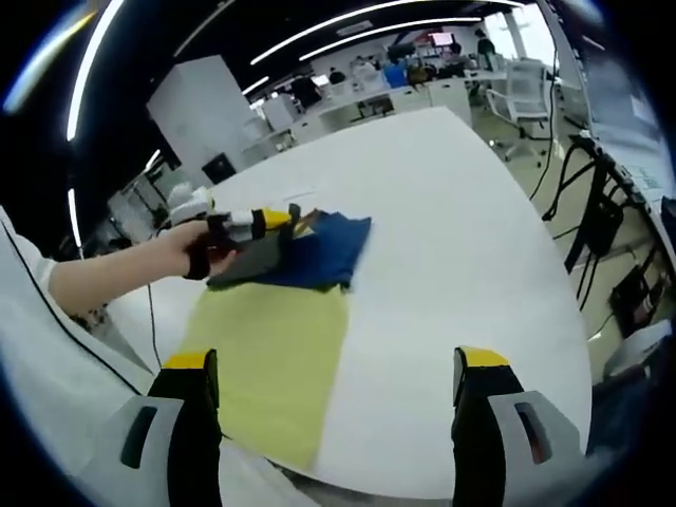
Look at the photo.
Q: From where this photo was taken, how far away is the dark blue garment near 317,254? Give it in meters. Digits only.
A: 0.380
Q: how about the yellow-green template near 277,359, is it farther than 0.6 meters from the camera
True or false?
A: false
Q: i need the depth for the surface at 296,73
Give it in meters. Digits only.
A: 4.196
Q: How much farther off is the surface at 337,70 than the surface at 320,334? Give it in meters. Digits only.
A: 4.052
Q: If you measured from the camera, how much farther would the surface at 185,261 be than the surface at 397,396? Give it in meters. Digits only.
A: 0.069
